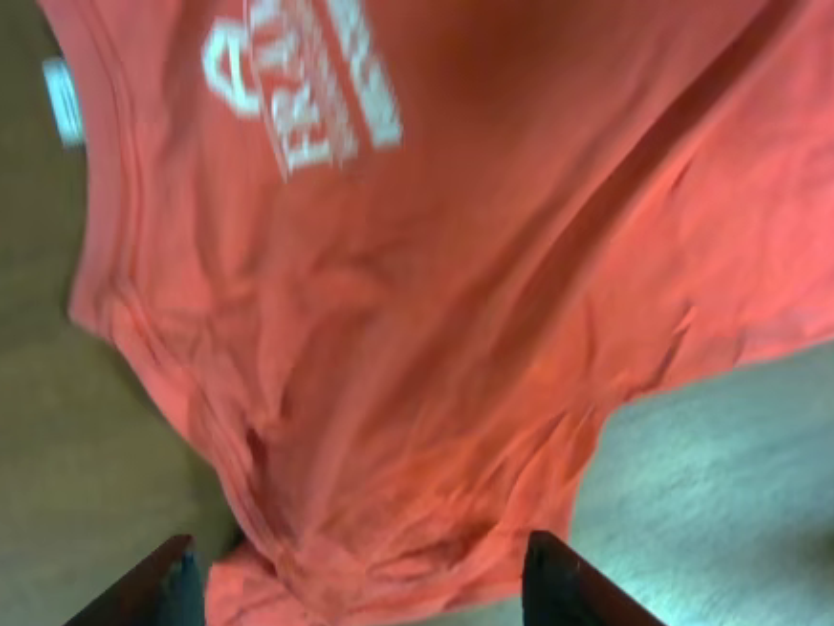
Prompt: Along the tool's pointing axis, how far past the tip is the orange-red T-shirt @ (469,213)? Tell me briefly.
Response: The axial distance from the jaws to the orange-red T-shirt @ (469,213) is 25.7cm.

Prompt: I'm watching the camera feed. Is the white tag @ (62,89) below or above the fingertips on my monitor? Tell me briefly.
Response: In the 2D image, the white tag @ (62,89) is above the fingertips.

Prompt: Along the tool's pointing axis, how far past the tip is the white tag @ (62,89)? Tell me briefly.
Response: The axial distance from the jaws to the white tag @ (62,89) is 23.9cm.

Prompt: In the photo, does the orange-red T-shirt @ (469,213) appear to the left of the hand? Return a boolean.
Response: false

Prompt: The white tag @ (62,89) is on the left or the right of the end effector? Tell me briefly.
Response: To grasp the white tag @ (62,89), the jaws have to slide left.

